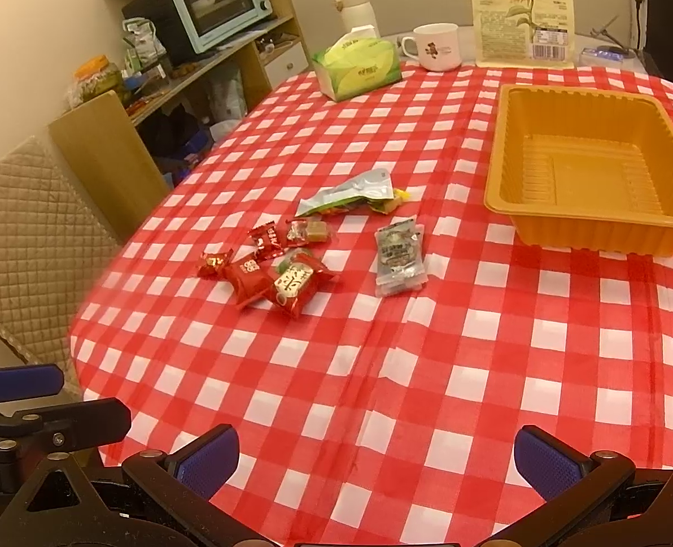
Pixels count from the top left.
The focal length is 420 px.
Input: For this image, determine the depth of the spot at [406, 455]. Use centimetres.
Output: The spot at [406, 455] sits about 27.0 cm away.
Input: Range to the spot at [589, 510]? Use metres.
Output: Its depth is about 0.057 m.
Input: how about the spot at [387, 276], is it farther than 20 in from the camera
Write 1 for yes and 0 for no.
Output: 0
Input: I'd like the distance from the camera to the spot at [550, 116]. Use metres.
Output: Roughly 0.475 m from the viewpoint.
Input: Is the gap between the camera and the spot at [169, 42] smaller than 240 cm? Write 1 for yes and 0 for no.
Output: 1
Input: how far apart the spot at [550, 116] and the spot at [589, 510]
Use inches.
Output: Best guess: 21.2 in.
